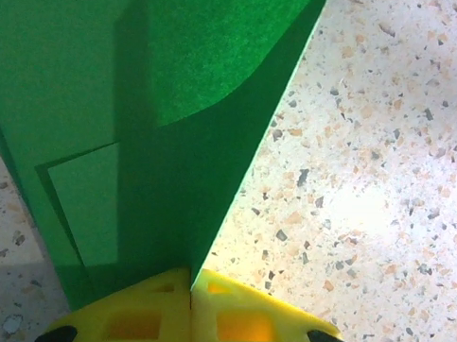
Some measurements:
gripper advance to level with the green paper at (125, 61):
1.0 inches
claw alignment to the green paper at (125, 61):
0.7 inches left, 2.0 inches up
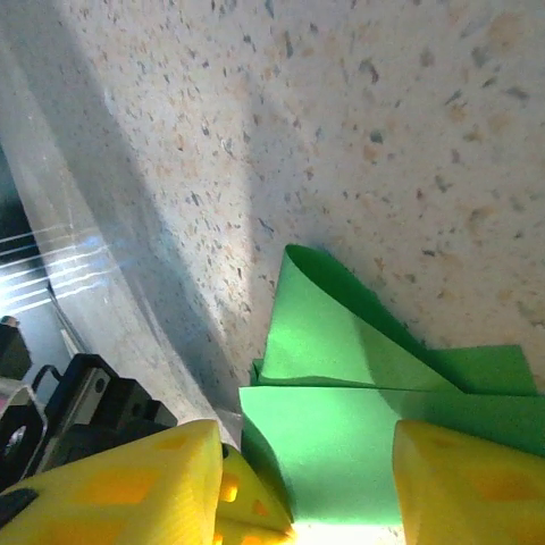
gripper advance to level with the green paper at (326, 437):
0.9 inches
